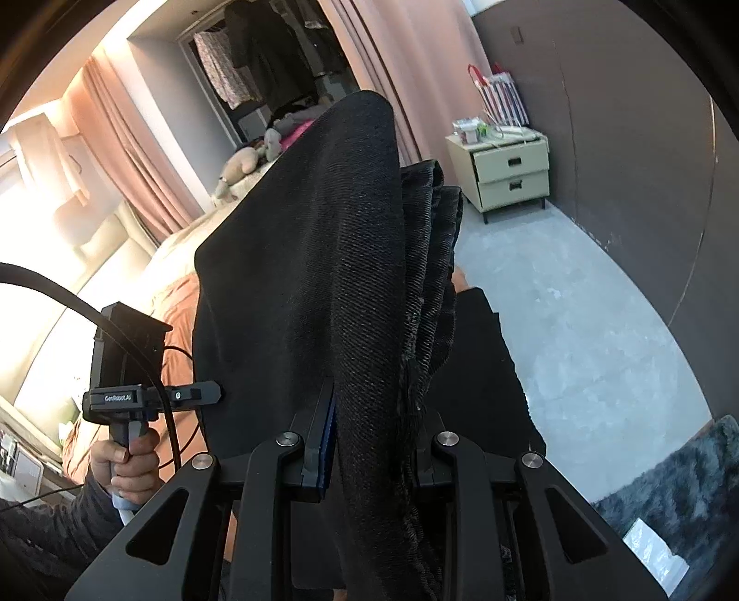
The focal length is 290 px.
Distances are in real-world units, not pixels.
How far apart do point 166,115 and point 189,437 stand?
1.804 m

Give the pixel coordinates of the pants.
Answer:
(314,278)

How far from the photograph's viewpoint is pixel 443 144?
1.316m

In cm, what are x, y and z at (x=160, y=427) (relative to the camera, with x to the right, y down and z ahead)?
(-32.1, 17.9, 33.6)

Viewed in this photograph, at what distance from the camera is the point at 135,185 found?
1247 mm

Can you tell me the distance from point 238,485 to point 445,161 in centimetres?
162.3

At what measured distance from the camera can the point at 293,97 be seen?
1.449 meters

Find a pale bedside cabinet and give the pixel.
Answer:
(513, 171)

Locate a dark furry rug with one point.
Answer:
[683, 486]

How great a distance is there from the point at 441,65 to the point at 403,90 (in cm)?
26.5

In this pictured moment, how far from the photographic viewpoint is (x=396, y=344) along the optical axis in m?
0.076

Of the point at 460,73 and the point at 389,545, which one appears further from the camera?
the point at 460,73

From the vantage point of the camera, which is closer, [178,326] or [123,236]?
[178,326]

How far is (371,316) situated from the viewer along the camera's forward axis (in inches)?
3.02

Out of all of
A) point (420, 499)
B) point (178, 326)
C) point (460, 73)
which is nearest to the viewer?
point (420, 499)

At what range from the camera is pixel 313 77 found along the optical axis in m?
1.408

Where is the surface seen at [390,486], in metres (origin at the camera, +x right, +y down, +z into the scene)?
(0.006, 0.050, 0.073)

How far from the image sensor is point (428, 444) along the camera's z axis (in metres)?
0.075

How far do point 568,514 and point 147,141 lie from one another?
2012 mm

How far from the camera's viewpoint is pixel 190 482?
5.2cm
